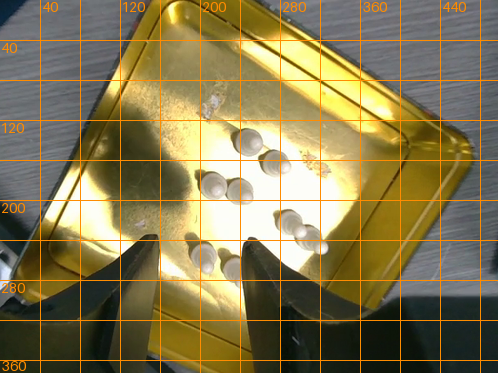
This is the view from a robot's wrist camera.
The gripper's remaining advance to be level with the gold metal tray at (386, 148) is 8.1 cm.
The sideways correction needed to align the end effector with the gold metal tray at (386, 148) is 11.5 cm to the right.
